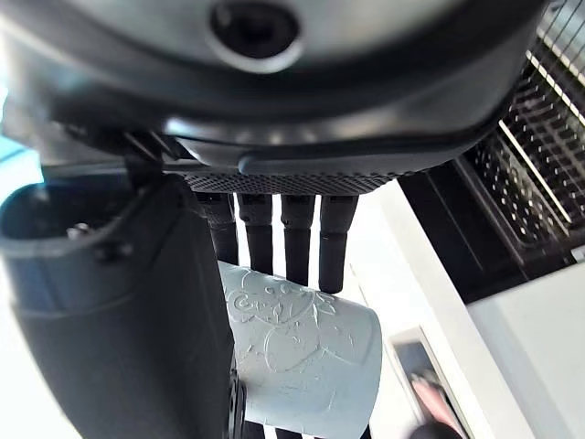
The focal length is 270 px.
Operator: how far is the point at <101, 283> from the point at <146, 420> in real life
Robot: About 3.1 cm
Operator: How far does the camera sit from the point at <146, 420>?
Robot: About 5.5 cm
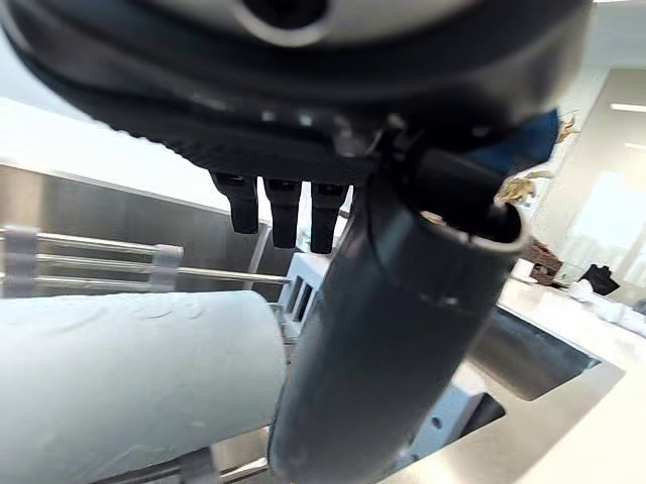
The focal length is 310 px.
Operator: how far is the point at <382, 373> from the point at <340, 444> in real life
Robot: About 2.5 cm
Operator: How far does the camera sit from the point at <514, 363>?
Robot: About 45.5 cm
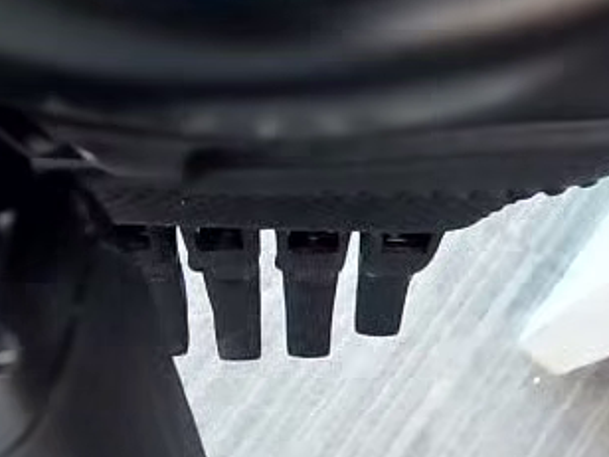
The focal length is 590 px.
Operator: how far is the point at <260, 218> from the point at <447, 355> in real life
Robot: About 55.6 cm
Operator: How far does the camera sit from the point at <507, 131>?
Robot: About 6.6 cm
